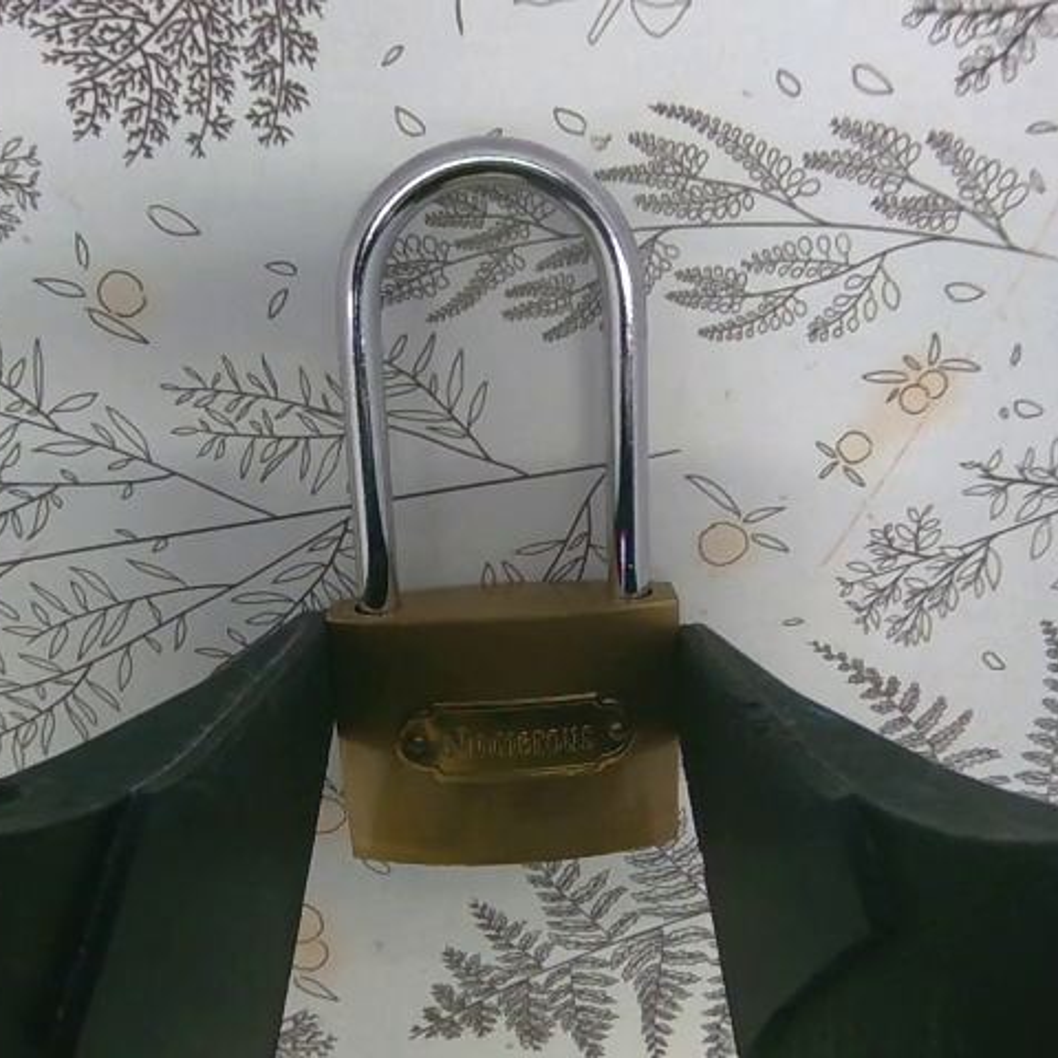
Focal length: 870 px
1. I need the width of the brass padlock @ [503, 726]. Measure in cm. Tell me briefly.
To grasp the brass padlock @ [503, 726], the gripper must open about 4.7 centimetres.
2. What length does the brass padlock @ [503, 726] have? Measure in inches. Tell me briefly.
The estimated length of the brass padlock @ [503, 726] is 4.6 inches.
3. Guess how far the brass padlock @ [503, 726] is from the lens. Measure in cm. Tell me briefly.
The camera is separated from the brass padlock @ [503, 726] by 14.0 centimetres.
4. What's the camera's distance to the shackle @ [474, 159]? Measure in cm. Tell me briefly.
In camera coordinates, the shackle @ [474, 159] has a depth of 13.0 centimetres.
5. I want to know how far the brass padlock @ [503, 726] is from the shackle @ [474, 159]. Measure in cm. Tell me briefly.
The distance from the brass padlock @ [503, 726] to the shackle @ [474, 159] is 8.8 centimetres.
